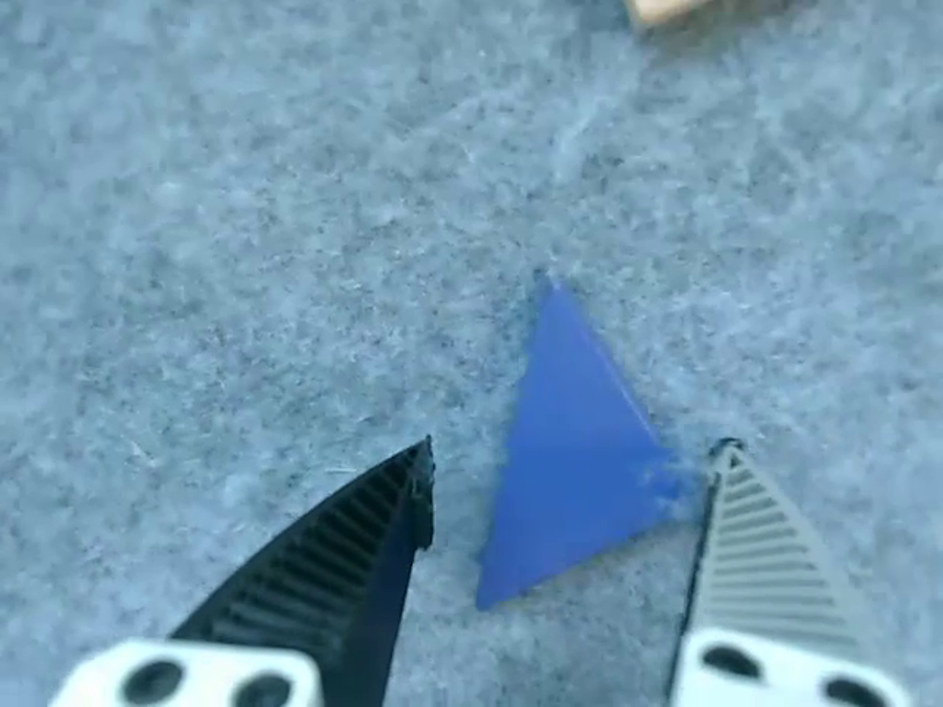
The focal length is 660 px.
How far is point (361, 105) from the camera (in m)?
0.110
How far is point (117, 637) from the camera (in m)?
0.148
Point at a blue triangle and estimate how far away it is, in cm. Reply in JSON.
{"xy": [568, 458], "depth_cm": 11.8}
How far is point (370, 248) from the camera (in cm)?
11.7
